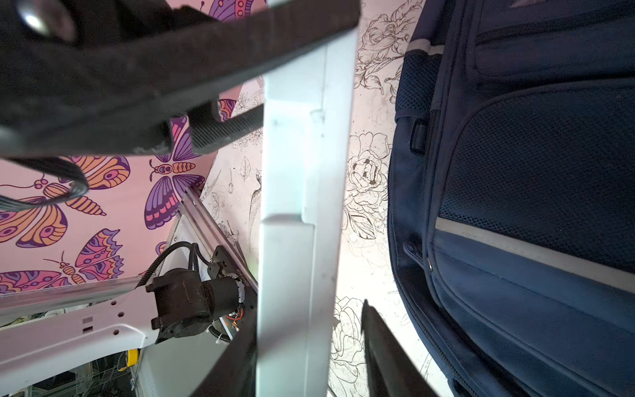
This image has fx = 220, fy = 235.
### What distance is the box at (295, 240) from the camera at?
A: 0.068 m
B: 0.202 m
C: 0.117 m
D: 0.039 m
A

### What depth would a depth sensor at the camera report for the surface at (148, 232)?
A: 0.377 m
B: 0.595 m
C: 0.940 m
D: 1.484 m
B

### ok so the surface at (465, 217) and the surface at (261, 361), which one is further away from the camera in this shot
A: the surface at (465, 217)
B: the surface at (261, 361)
A

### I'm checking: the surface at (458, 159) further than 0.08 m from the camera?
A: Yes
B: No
A

